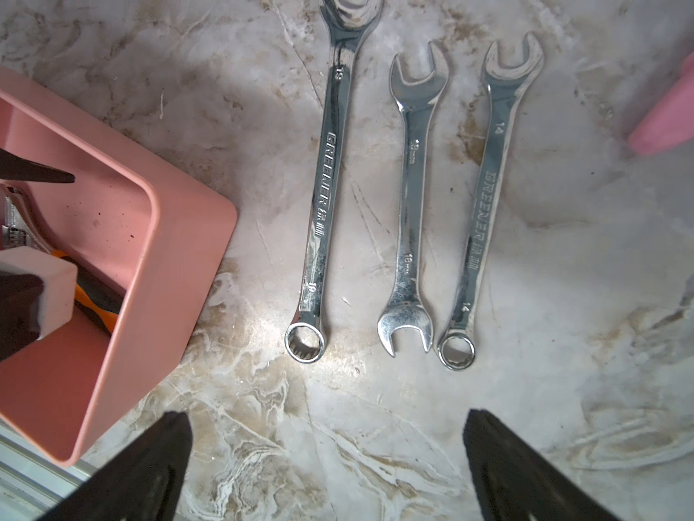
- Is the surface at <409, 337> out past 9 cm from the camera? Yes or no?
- Yes
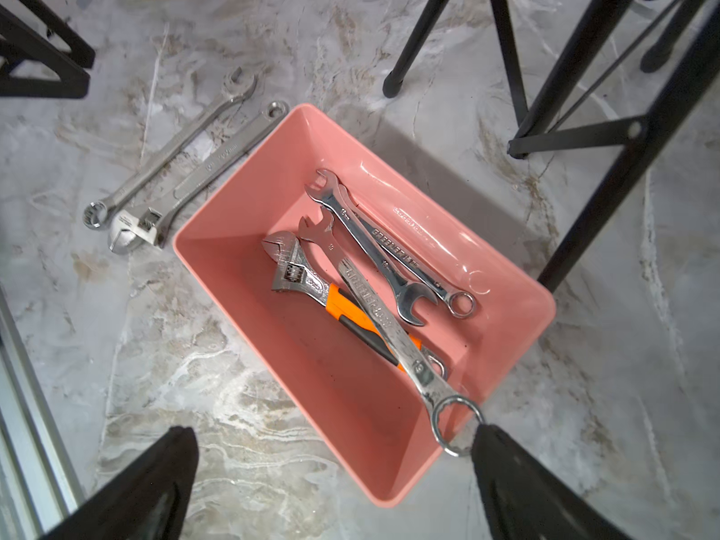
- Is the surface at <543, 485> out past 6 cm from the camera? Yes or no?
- Yes
